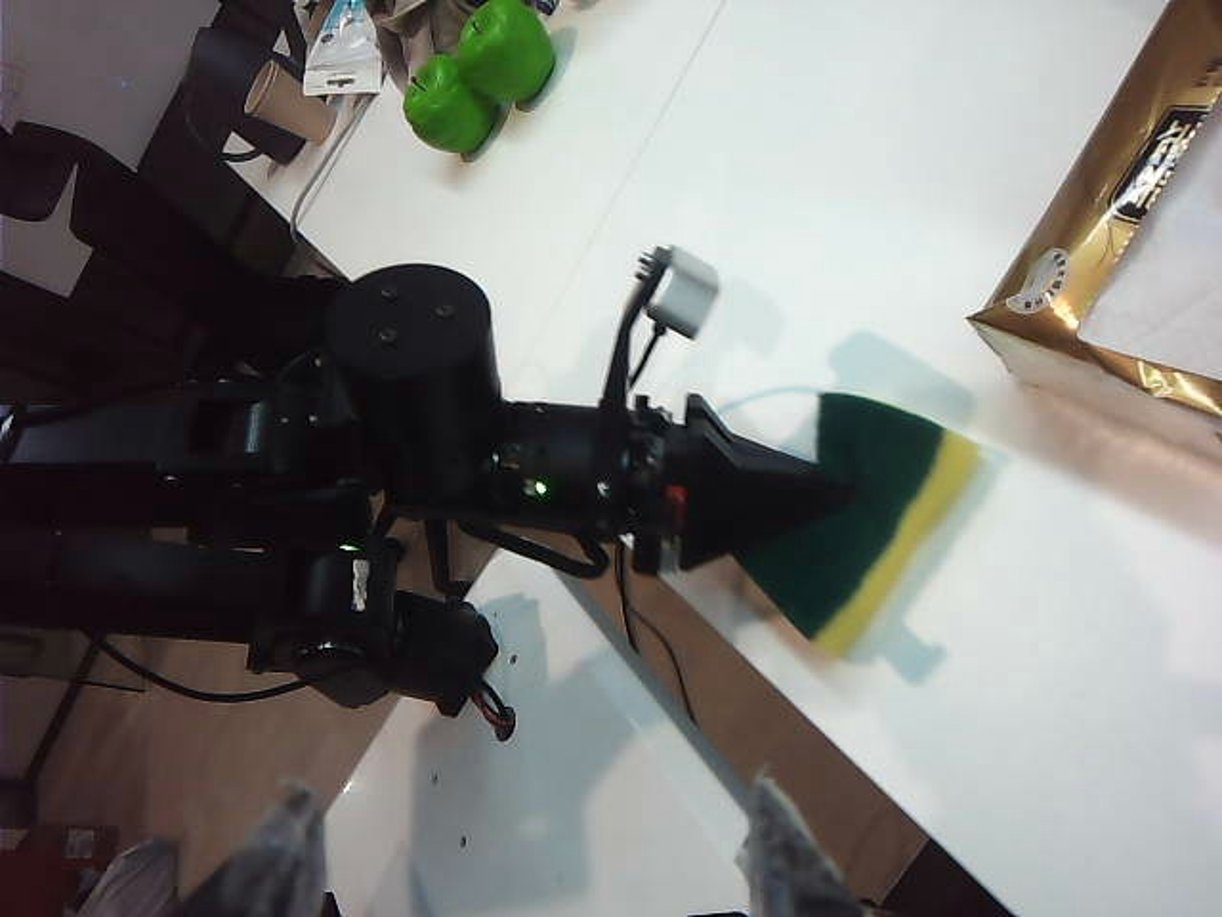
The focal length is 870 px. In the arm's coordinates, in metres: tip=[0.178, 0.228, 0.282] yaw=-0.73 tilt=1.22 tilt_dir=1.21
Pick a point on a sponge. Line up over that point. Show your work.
Sponge: pixel (869, 505)
Spot straight below the gripper: (1207, 900)
Error right in the picture ≈ -0.086 m
Error up in the picture ≈ 0.153 m
Picture right, in the arm's axes = (cos(yaw), sin(yaw)) = (cos(-0.73), sin(-0.73)) = (0.745, -0.667)
Picture up, in the arm's axes = (-sin(yaw), cos(yaw)) = (0.667, 0.745)
Move = error right * picture right + error up * picture up = -0.086 * (0.745, -0.667) + 0.153 * (0.667, 0.745) = (0.038, 0.171) m
Goal = tip + move = (0.178, 0.228) + (0.038, 0.171) = (0.216, 0.399) m
Distance to move = sqrt(0.038^2 + 0.171^2) = 0.175 m
Lined up to begin with (within 0.02 m)? 0.175 >= 0.02, so no
